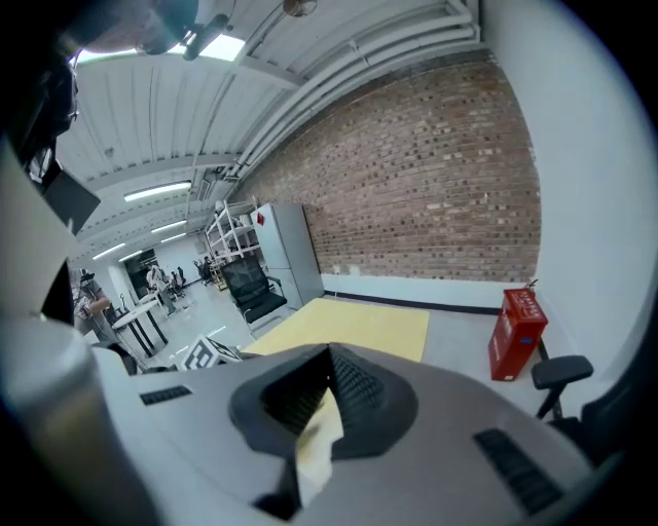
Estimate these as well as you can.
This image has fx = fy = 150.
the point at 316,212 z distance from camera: 201 centimetres
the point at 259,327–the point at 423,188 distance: 243 centimetres
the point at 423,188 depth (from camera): 119 centimetres
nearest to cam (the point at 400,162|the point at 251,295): the point at 400,162
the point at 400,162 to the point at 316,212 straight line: 118 centimetres
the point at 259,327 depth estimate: 189 centimetres
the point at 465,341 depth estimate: 99 centimetres
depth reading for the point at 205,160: 183 centimetres
